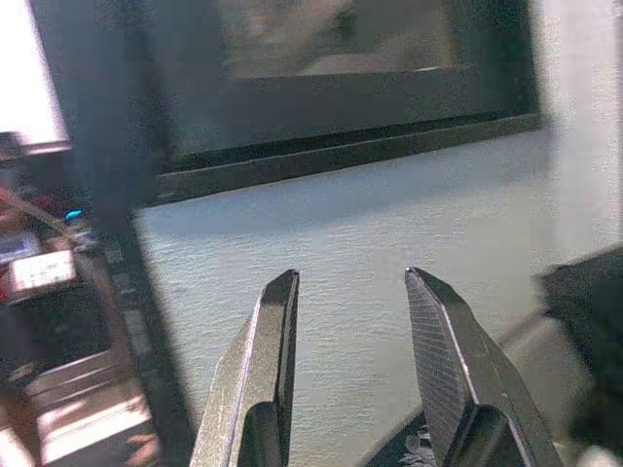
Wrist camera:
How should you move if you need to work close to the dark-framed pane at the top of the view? Slowly, without knocking the pane
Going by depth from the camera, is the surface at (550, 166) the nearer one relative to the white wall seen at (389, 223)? nope
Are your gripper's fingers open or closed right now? They are open, with a gap between them.
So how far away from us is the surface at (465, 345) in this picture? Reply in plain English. The surface at (465, 345) sits about 7.6 cm away.
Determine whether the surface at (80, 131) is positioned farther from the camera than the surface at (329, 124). nope
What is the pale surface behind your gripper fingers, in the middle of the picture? a white textured wall
